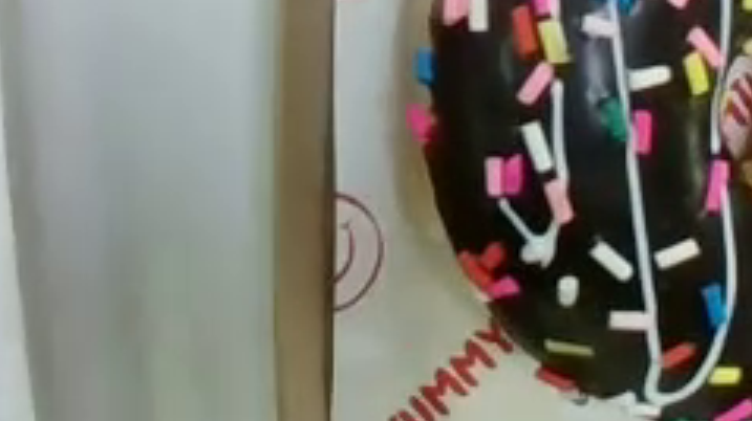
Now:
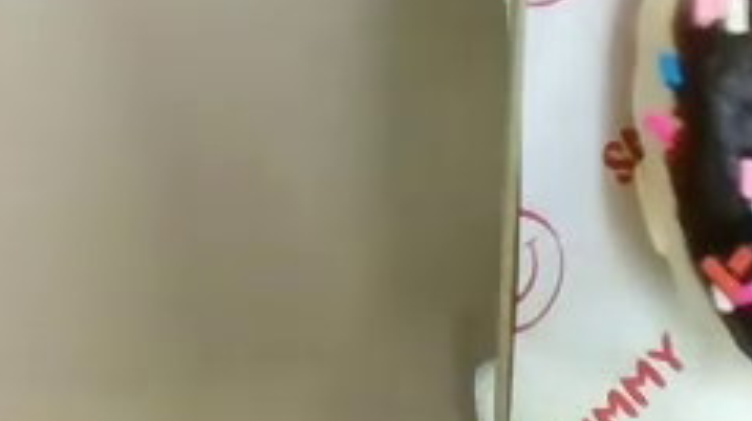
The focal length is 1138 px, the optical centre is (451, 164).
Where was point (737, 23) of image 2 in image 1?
moved
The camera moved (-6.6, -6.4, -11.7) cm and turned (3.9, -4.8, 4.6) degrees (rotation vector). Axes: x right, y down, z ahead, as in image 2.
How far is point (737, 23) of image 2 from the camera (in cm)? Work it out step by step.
Same point in image 1: it moved, so can't triangulate
Depth: about 11.3 cm
